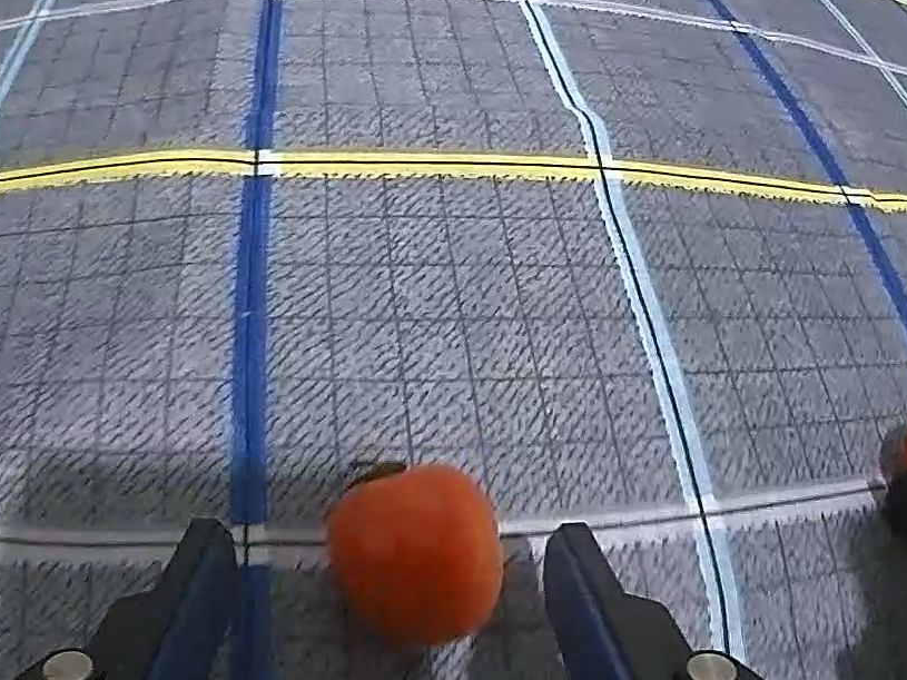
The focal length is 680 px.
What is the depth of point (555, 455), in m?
0.151
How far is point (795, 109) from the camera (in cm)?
23.1
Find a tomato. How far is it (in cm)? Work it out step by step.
Pixel: (412, 539)
Endpoints: (336, 580), (497, 535)
Span in pixels = √((497 - 336)² + (580 - 535)²) = 167 px
Real span ≈ 2.9 cm
Depth = focal length × real span / span in pixels = 680 × 2.9 / 167 = 11.8 cm
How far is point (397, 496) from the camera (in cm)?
11.6
